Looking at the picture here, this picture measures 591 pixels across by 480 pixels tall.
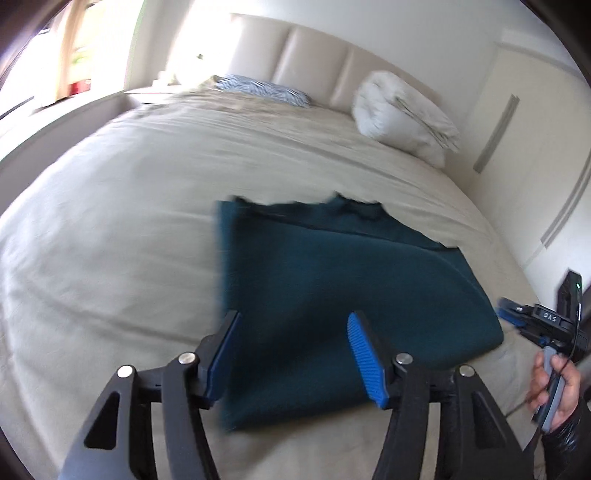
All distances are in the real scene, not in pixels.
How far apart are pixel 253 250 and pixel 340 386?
0.502 feet

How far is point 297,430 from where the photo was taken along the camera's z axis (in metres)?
0.143

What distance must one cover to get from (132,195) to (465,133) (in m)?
2.613

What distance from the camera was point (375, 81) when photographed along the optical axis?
1033mm

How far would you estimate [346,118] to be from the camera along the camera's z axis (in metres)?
1.314

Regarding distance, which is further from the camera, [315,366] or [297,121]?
[297,121]

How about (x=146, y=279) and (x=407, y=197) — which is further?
(x=407, y=197)

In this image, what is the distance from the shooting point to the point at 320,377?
0.155 metres

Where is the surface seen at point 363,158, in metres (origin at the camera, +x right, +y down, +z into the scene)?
(0.245, -0.339, 0.724)

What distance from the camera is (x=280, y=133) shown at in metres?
0.628

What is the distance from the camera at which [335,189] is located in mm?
462

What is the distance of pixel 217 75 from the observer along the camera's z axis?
1094 millimetres

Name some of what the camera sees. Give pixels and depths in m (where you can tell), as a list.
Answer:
- white pillow [403, 111]: 0.933 m
- bright window [74, 48]
- dark teal garment [332, 288]: 0.230 m
- beige bed cover [111, 229]: 0.206 m
- padded headboard [314, 63]: 1.178 m
- blue striped pillow [266, 91]: 1.109 m

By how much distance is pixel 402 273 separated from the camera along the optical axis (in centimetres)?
28.9

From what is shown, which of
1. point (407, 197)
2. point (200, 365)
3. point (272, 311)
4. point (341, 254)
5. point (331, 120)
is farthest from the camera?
point (331, 120)

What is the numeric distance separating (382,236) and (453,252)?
19.9 cm

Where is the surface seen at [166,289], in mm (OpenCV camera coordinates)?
(-123, 33, 192)

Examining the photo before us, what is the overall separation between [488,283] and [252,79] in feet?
5.279
